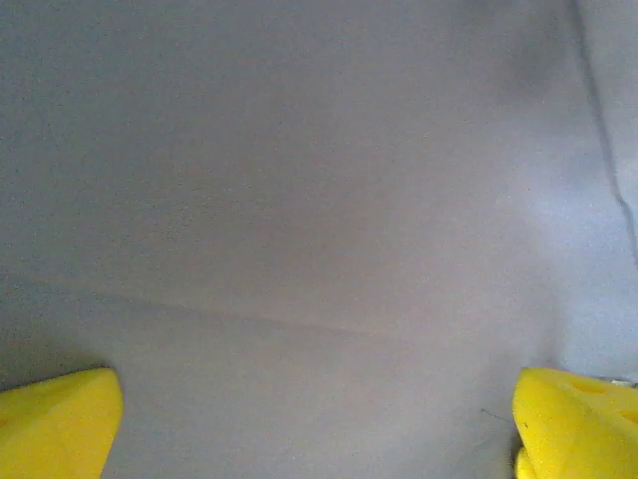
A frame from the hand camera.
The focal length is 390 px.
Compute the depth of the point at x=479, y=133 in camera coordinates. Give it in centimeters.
12.7 cm
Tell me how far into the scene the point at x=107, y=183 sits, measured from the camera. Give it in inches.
3.0 in
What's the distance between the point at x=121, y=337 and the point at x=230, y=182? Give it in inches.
1.8 in
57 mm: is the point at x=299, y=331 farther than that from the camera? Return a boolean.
true
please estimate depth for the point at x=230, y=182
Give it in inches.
3.6 in
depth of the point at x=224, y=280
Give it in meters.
0.103 m
